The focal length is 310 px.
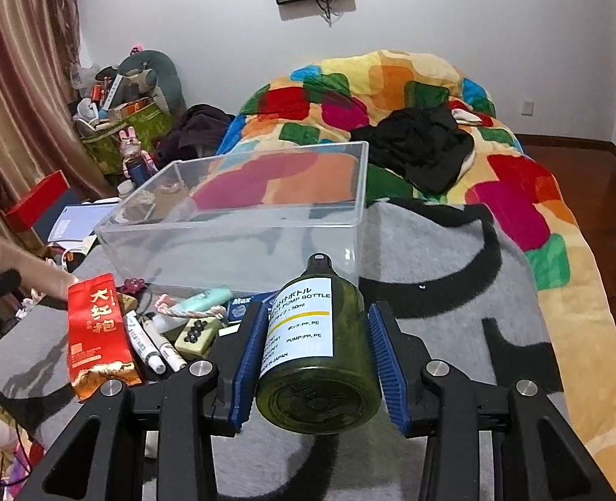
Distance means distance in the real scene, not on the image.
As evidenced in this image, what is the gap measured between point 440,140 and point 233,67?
1.47 meters

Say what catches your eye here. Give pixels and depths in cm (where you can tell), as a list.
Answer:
- red tea packet (97, 337): 19.4 cm
- mint tube (203, 301): 23.6 cm
- clear box (241, 203)
- green pump bottle (316, 352): 8.6 cm

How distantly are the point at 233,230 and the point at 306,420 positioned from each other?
5.99 inches

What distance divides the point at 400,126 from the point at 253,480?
727 millimetres

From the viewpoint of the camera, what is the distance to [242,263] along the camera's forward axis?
0.779ft

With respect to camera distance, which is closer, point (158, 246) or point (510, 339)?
point (510, 339)

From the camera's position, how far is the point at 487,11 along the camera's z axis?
1.07 metres

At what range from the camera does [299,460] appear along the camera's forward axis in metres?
0.14

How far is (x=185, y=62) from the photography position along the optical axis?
156.0 centimetres

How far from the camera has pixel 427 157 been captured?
0.63 metres

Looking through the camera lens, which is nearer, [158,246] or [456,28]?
[158,246]

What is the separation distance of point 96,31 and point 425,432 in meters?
2.58

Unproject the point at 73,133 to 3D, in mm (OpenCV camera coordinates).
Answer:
(-1523, -728, 1438)

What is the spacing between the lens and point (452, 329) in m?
0.20

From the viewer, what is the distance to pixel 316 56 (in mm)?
1480

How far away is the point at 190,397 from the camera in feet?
0.21

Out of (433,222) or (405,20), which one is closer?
(433,222)

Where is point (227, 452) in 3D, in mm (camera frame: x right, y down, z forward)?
(-48, 120, 148)
